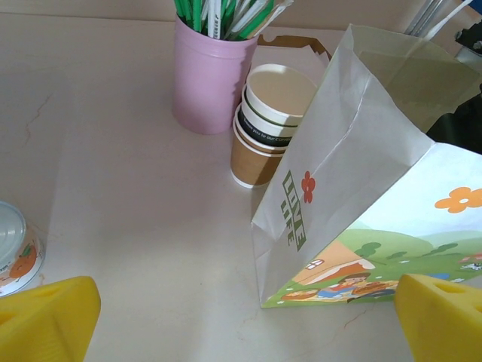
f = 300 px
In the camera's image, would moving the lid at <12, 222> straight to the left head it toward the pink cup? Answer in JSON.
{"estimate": "no"}
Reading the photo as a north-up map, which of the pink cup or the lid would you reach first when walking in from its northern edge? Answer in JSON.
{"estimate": "the pink cup"}
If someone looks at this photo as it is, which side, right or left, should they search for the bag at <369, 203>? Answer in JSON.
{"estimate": "right"}
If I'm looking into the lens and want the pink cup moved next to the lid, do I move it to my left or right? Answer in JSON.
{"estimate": "right"}
